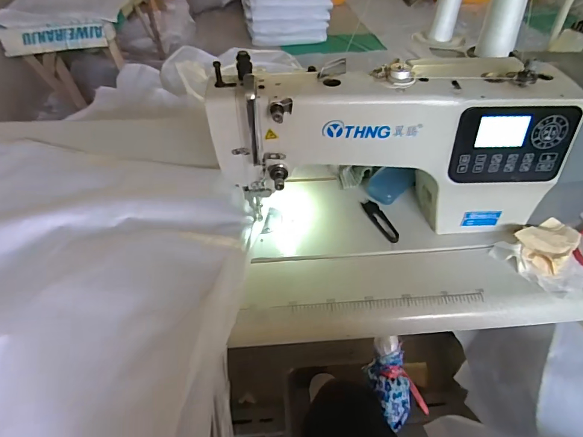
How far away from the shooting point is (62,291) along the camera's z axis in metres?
0.528

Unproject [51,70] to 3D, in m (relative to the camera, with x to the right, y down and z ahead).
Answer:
(-1.210, -0.749, 2.130)

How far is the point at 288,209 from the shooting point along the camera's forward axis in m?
0.666

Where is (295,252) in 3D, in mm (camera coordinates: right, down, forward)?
(8, 52, 604)

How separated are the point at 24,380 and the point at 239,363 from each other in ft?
2.678

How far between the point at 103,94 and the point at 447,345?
1744 millimetres

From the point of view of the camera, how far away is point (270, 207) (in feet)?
2.187

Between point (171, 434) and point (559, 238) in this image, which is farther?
point (559, 238)

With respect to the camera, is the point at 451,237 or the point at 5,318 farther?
the point at 451,237

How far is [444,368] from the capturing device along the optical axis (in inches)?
44.90

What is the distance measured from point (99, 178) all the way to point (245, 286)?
372 mm

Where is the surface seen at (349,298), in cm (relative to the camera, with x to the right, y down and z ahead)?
(7.9, 10.8, 53.6)

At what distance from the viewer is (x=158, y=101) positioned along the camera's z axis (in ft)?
4.724

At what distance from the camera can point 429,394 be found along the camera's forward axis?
3.847 ft

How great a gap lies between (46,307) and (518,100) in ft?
2.033

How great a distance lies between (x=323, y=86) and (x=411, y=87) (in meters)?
0.106

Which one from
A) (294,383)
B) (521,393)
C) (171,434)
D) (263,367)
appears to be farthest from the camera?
(263,367)

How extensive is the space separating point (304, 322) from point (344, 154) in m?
0.226

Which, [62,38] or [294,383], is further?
[62,38]

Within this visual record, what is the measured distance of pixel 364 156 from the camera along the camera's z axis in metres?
0.520

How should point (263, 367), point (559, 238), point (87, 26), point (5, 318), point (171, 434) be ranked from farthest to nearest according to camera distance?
point (87, 26) > point (263, 367) > point (559, 238) > point (5, 318) > point (171, 434)

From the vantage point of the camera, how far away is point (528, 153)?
500 millimetres

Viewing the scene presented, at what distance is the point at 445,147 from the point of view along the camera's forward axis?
1.649 feet
